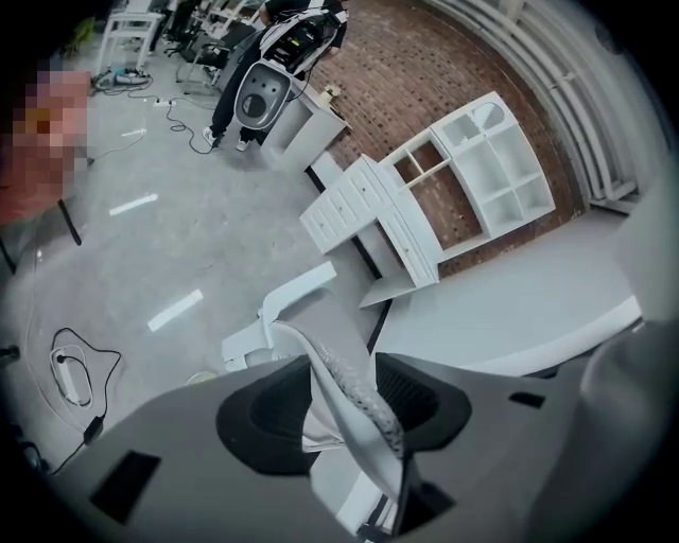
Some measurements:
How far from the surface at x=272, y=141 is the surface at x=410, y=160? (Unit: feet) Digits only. 4.4
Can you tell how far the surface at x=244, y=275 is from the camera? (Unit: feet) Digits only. 2.8
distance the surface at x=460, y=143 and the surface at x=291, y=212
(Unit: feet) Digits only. 4.7
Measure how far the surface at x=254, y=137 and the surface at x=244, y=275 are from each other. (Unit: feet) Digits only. 4.2
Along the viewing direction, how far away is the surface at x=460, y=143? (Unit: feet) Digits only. 2.6
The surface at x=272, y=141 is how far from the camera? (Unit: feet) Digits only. 4.0
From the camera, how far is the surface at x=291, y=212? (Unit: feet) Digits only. 4.3
